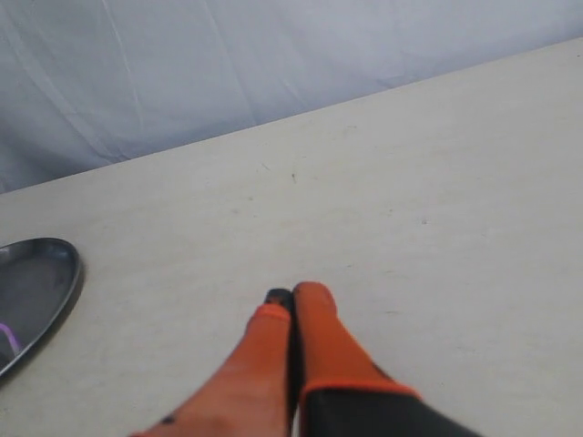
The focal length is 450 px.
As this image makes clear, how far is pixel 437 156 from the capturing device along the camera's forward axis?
48.3 cm

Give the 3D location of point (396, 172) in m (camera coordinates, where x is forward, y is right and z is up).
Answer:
(0.480, 0.114, 0.029)

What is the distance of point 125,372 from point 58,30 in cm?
54.9

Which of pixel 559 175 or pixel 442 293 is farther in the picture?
pixel 559 175

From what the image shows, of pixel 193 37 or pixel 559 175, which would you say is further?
pixel 193 37

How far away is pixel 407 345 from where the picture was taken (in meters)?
0.31

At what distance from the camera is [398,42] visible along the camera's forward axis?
2.189ft

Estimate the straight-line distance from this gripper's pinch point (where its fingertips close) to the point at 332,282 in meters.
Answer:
0.26

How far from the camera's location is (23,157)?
818 mm

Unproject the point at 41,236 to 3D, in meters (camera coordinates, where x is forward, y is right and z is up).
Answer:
(0.603, -0.330, -0.048)

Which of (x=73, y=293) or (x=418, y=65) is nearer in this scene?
(x=73, y=293)

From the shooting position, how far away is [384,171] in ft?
1.60

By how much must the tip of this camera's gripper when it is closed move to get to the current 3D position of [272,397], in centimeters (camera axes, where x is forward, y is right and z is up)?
(-5.1, -0.4, 0.3)

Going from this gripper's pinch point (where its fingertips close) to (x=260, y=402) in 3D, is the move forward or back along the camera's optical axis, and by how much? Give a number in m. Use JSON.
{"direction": "back", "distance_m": 0.053}

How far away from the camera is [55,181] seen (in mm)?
744

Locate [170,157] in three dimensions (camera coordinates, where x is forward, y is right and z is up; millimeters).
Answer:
(684, -181, 64)

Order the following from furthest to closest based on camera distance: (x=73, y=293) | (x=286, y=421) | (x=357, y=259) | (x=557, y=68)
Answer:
(x=557, y=68) → (x=73, y=293) → (x=357, y=259) → (x=286, y=421)

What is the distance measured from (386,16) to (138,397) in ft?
1.88

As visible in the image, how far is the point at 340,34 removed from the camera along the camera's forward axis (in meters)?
0.66

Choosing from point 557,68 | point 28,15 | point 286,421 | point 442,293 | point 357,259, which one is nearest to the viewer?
point 286,421

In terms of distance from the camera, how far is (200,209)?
537 mm

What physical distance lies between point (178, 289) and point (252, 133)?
308 mm

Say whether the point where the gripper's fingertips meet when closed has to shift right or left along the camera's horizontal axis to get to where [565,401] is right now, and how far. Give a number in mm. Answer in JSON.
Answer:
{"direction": "right", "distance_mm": 152}

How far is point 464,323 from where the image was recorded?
1.019 feet

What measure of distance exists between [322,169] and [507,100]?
23.2cm

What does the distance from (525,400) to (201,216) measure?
1.210 ft

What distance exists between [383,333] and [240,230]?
0.673 feet
